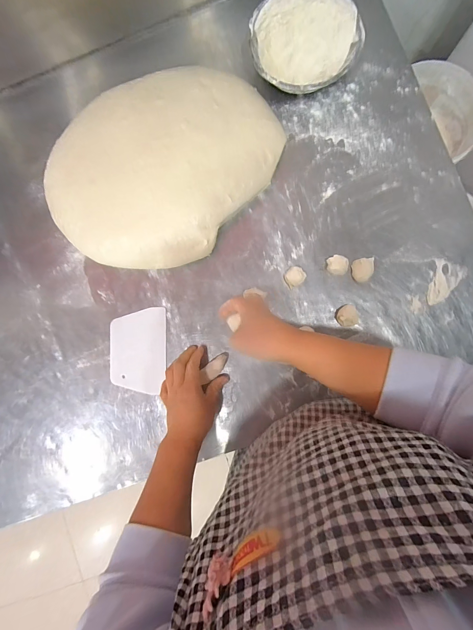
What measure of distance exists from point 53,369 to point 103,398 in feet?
0.35

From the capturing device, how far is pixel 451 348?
0.48 metres

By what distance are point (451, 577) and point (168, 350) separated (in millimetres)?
436

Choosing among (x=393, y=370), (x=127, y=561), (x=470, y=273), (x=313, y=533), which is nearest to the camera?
(x=313, y=533)

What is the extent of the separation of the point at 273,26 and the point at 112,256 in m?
0.47

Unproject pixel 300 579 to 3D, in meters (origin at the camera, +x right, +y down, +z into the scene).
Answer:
(0.035, 0.144, 0.157)

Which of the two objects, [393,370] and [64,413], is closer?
[393,370]

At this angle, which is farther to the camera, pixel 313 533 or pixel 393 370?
pixel 393 370

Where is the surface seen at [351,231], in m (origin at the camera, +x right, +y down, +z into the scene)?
(0.199, -0.145, 0.497)

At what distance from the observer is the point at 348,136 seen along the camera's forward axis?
50.4 centimetres

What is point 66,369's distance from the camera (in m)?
0.52

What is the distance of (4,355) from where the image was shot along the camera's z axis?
528 millimetres

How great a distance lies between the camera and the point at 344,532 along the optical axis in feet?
0.55

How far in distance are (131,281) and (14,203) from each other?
0.28 metres

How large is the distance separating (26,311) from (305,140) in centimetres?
59.1

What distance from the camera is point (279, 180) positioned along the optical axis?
506mm

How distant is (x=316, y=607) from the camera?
0.14m

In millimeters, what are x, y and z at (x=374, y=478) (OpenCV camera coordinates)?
(92, 109, 192)

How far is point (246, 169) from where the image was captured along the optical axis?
0.47 meters

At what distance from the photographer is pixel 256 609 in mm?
157

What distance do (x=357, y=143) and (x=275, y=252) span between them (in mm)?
238

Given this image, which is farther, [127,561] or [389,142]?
[389,142]

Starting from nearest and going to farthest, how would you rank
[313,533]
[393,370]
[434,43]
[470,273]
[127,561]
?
[313,533] → [393,370] → [127,561] → [470,273] → [434,43]
